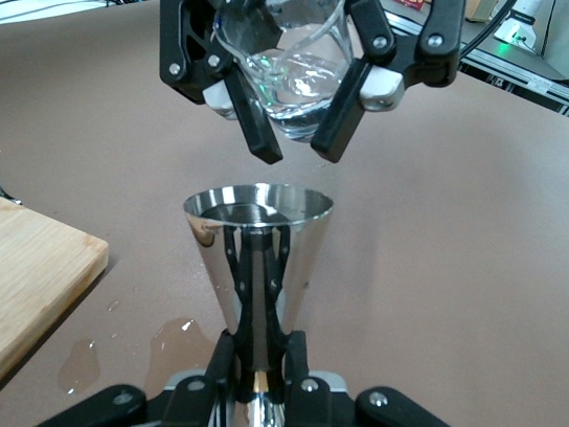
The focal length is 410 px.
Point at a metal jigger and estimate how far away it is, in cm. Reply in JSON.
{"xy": [257, 232], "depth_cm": 11.1}
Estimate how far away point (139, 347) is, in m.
0.212
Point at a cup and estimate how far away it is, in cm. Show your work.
Location: (280, 21)
Opposite edges: (246, 77), (344, 14)
Size in pixels = √((344 − 246)² + (77 − 14)²) = 117 px
Real size ≈ 4.7 cm
Depth = focal length × real size ÷ size in pixels = 410 × 4.7 ÷ 117 = 16.5 cm
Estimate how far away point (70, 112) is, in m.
0.364
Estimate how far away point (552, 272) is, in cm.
40.6
